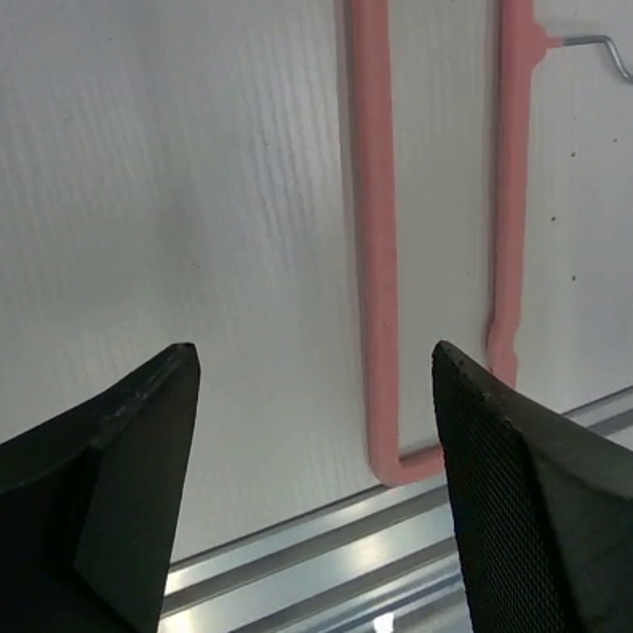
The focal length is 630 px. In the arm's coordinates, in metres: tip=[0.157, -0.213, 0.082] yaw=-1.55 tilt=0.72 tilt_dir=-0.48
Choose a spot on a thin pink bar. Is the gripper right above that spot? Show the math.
Thin pink bar: at (526, 42)
Where the gripper would land: (230, 287)
Gap right in the image ≈ 0.113 m
Gap up in the image ≈ 0.083 m
Image right, in the arm's axes = (cos(yaw), sin(yaw)) = (cos(-1.55), sin(-1.55)) = (0.021, -1.000)
Image up, in the arm's axes = (-sin(yaw), cos(yaw)) = (1.000, 0.021)
Move = gap right · image right + gap up · image up = 0.113 · (0.021, -1.000) + 0.083 · (1.000, 0.021) = (0.085, -0.111) m
Goal = tip + move = (0.157, -0.213) + (0.085, -0.111) = (0.242, -0.324) m
Length of the move = √(0.085² + (-0.111)²) = 0.140 m
Lined up (within 0.02 m)? 0.140 ≥ 0.02, so no
